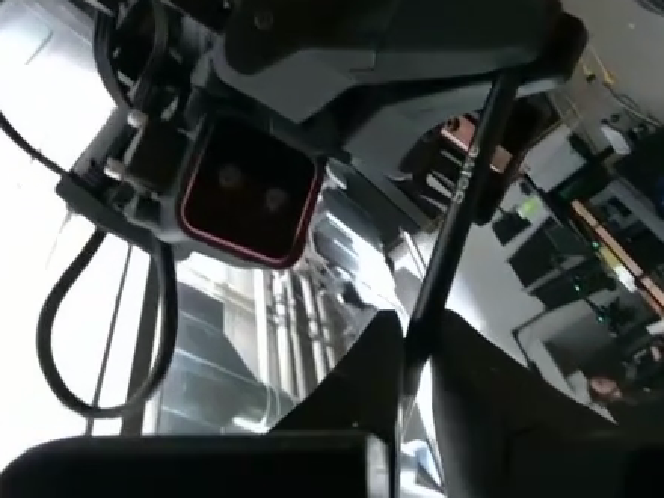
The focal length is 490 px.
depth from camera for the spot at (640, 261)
The depth of the spot at (640, 261) is 127.2 inches.

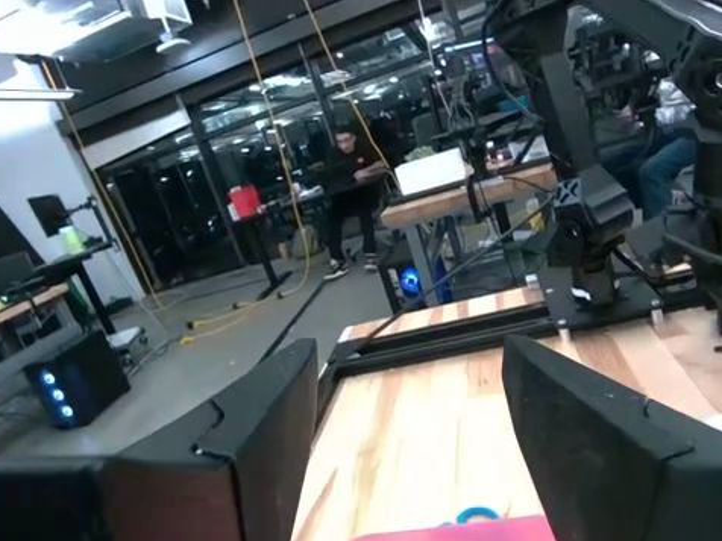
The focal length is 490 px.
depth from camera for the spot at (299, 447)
The depth of the spot at (299, 447) is 3.4 inches.

